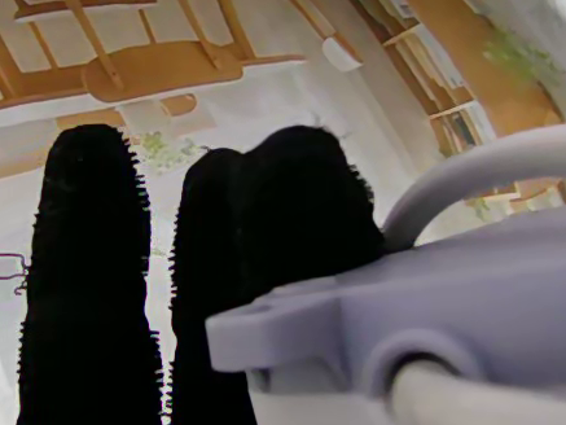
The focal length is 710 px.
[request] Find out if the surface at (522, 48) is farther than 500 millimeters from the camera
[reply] yes
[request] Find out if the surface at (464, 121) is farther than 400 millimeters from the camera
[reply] yes
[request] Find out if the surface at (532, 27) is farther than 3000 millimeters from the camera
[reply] no
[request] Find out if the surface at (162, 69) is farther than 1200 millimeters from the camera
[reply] no
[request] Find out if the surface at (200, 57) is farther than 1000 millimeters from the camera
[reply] no
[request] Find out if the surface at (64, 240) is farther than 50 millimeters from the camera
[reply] yes
